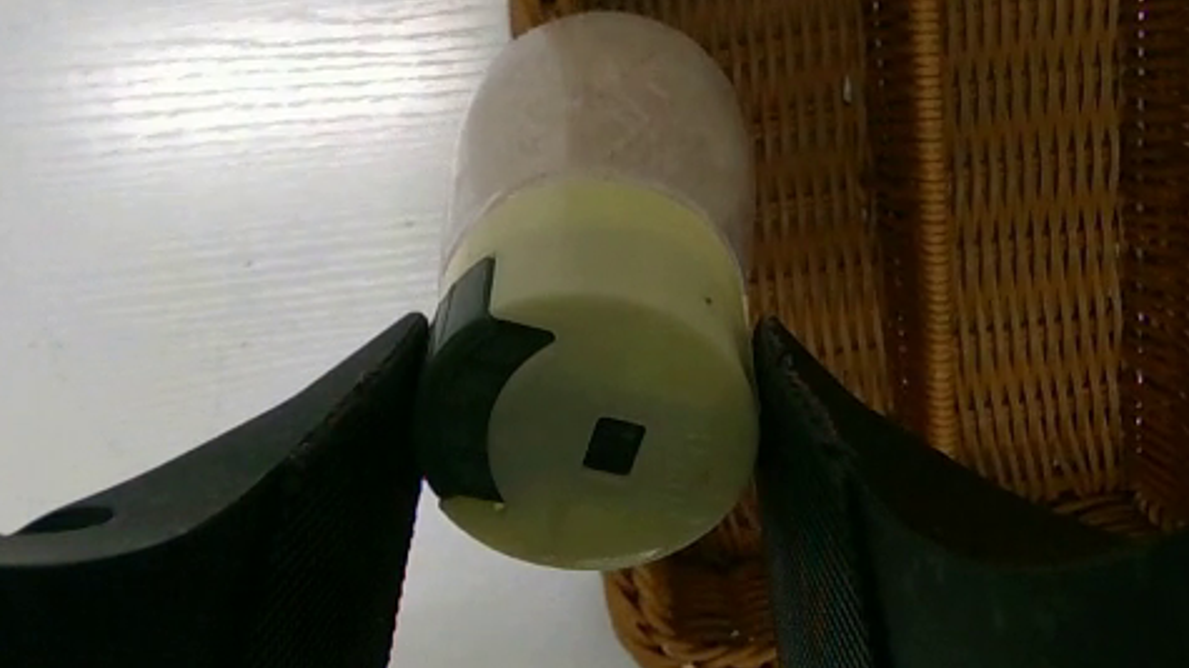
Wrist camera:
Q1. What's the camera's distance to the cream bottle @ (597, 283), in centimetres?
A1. 12.1

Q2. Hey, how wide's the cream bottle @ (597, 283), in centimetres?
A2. 4.2

